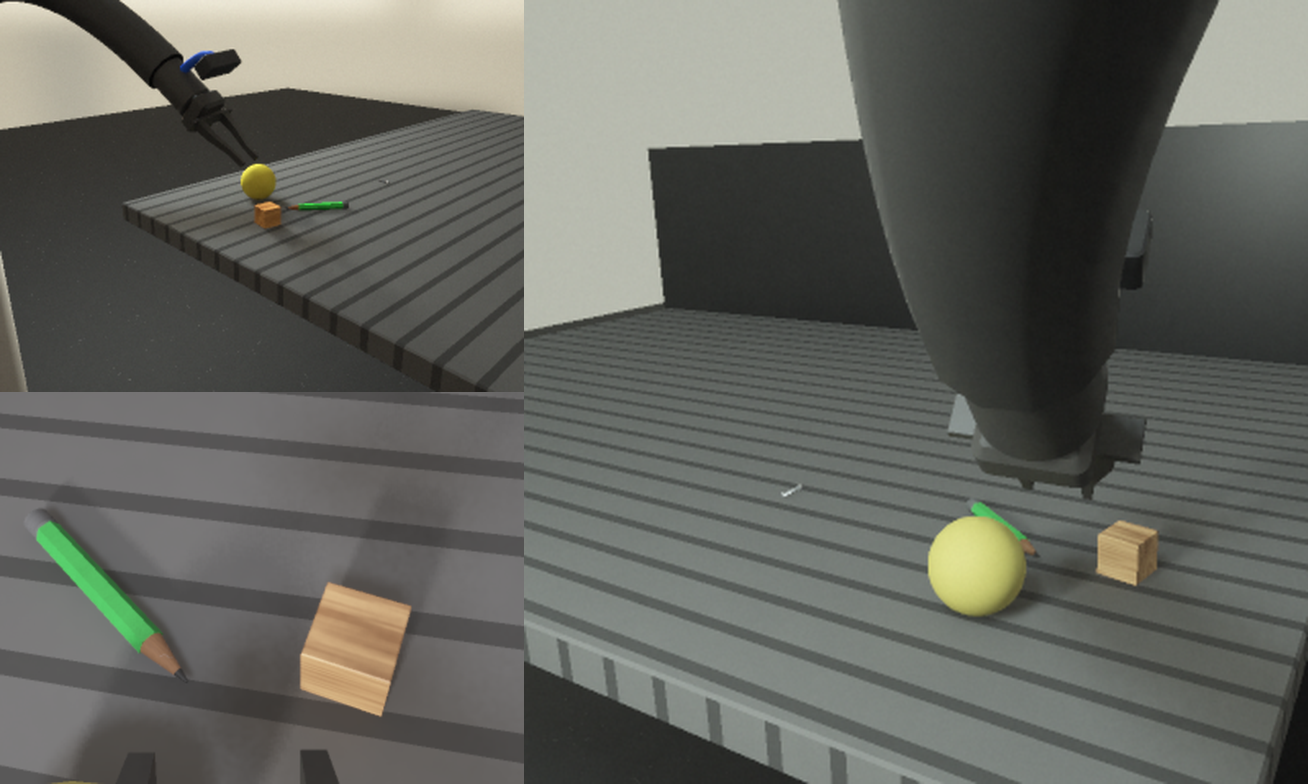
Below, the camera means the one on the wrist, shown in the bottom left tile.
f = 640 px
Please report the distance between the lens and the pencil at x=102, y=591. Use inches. That's 9.0 in.
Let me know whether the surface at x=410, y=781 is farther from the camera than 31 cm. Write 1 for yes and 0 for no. 0
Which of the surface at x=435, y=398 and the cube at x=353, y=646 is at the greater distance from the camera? That would be the surface at x=435, y=398.
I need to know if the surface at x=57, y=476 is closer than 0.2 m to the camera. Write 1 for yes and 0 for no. 0
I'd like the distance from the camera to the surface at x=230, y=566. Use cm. It's 24.5 cm away.
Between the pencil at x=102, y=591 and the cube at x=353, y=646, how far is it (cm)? Best guess: 9.3 cm.
